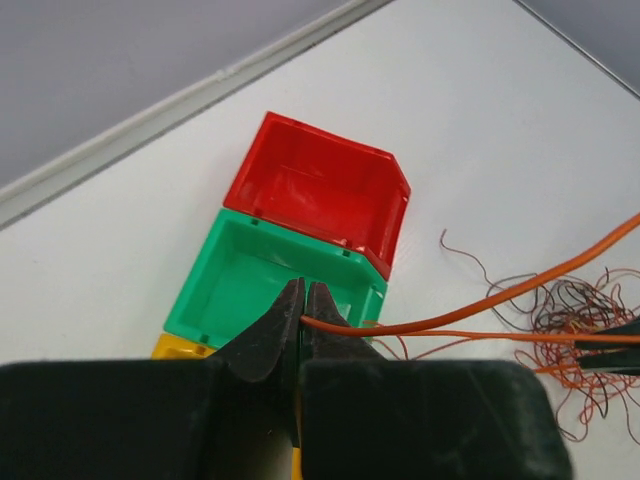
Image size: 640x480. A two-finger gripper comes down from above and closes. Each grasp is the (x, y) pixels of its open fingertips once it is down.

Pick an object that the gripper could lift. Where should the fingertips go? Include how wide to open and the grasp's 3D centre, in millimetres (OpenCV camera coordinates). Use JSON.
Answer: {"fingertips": [[509, 325], [515, 357]], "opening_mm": 28, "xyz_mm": [170, 86, 348]}

